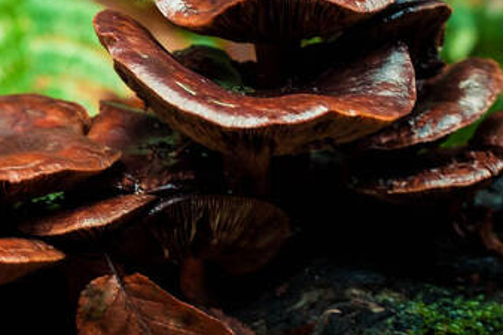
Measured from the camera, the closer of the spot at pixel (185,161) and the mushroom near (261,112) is the mushroom near (261,112).
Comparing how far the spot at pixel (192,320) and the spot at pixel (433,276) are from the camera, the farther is the spot at pixel (433,276).
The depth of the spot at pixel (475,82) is 219mm.
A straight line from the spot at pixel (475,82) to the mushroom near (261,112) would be 70mm long.
